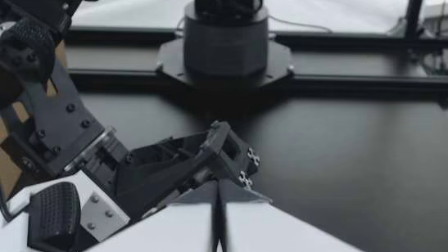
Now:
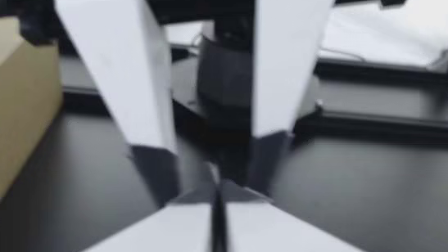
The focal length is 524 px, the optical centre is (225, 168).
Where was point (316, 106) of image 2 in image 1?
[288, 71]
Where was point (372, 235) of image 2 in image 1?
[336, 167]
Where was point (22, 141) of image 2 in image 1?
hidden
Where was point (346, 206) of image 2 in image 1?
[315, 148]
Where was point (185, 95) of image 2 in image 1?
[174, 69]
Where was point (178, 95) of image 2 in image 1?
[168, 69]
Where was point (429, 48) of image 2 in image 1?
[387, 17]
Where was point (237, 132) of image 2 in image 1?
[221, 96]
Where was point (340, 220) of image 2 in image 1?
[310, 158]
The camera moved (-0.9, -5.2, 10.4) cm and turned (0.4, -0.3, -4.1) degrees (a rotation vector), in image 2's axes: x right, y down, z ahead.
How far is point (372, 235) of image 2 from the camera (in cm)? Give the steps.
Same point in image 1: (336, 167)
Lens distortion: small
Without the rotation = (336, 167) rotated by (-0.4, 0.3, 4.1) degrees = (339, 179)
Shift in y = 179 - 235 = -56 px
Pixels from centre = 179 - 168 = 11 px
Depth = (focal length * move down - pixels from centre * move ahead) / shift = (524 * (-5.2) - 11 * 10.4) / (-56) = (-2724.8 - 114.4) / (-56) = -2839.2 / (-56) = 50.7 cm
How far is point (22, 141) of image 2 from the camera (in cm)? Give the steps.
Same point in image 1: hidden, so can't triangulate
Depth by eye ≈ 53.5 cm
